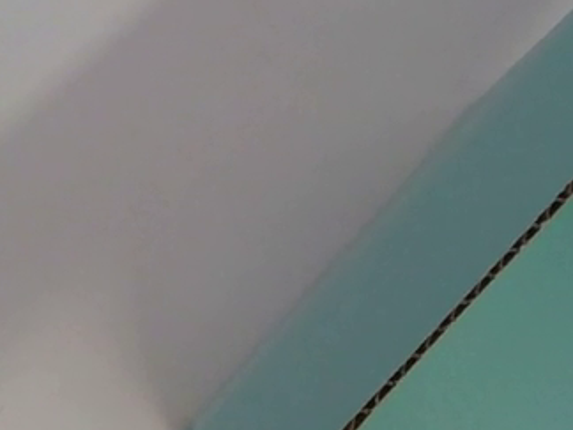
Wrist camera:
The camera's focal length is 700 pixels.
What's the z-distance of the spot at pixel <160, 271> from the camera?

about 0.217 meters

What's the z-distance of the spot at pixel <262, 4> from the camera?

about 0.242 meters

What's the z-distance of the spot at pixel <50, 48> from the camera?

about 0.225 meters

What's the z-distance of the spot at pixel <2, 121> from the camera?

about 0.218 meters

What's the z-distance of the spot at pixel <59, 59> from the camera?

about 0.225 meters

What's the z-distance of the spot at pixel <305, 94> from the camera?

about 0.238 meters

